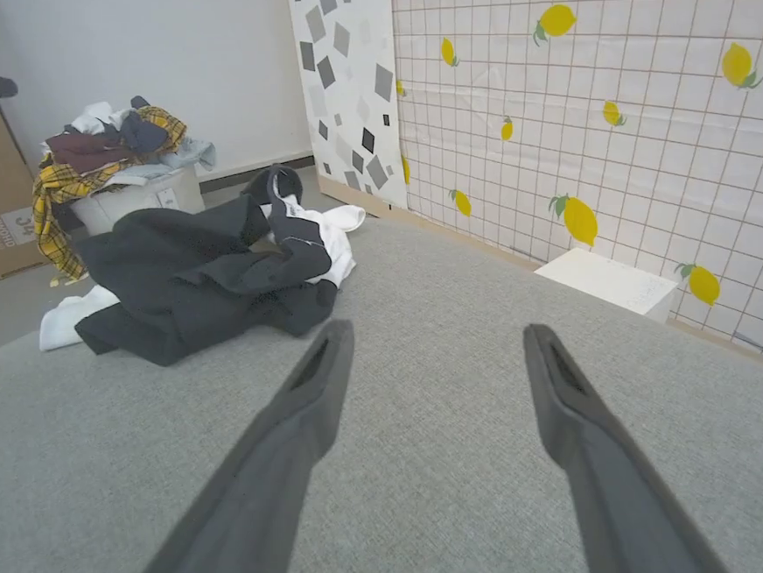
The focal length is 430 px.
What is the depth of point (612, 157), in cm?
80.3
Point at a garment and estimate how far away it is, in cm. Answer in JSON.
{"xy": [200, 288], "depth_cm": 31.8}
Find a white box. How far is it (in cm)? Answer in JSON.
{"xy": [169, 192], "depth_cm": 129.1}
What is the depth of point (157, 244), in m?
0.33
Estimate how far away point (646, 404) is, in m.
0.27
